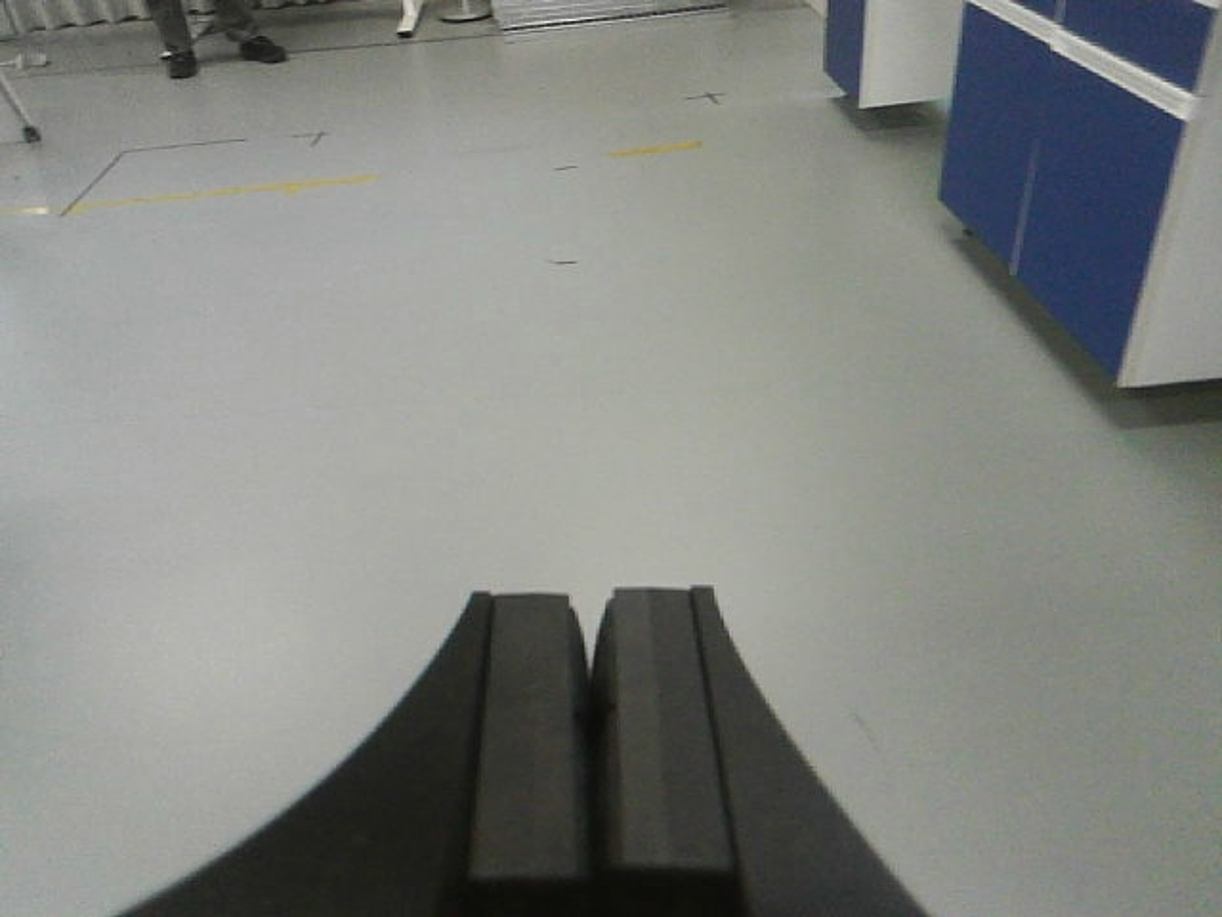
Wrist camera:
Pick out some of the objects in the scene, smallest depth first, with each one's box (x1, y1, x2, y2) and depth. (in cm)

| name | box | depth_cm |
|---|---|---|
| blue and white cabinet | [941, 0, 1222, 386] | 153.6 |
| blue and white cabinet | [823, 0, 962, 109] | 262.0 |
| black shoe | [160, 50, 199, 78] | 395.5 |

